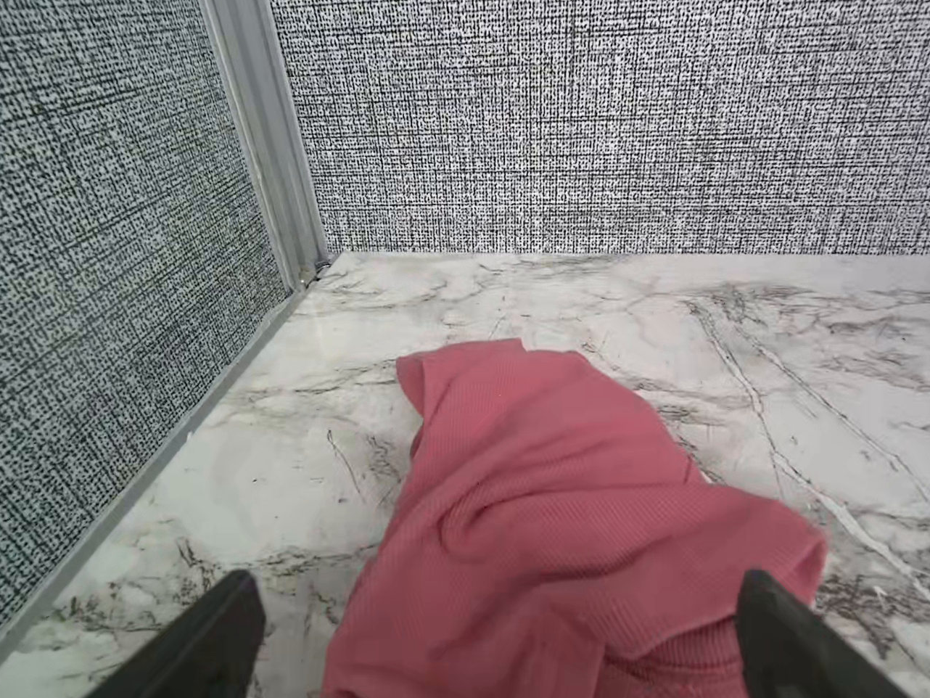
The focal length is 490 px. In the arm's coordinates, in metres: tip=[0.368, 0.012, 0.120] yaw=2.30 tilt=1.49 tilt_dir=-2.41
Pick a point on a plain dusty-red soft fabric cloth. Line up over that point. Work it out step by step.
Plain dusty-red soft fabric cloth: pixel (541, 606)
Spot straight below the gripper: below the picture
Gap right in the picture ≈ 0.014 m
Gap up in the picture ≈ 0.033 m
Picture right, in the arm's axes = (cos(yaw), sin(yaw)) = (cos(2.30), sin(2.30)) = (-0.666, 0.746)
Picture up, in the arm's axes = (-sin(yaw), cos(yaw)) = (-0.746, -0.666)
Move = gap right × picture right + gap up × picture up = 0.014 × (-0.666, 0.746) + 0.033 × (-0.746, -0.666) = (-0.034, -0.012) m
New position = tip + move = (0.368, 0.012) + (-0.034, -0.012) = (0.334, 0.000) m
Length of the move = √((-0.034)² + (-0.012)²) = 0.036 m
Already lined up (within 0.02 m)? 0.036 ≥ 0.02, so no
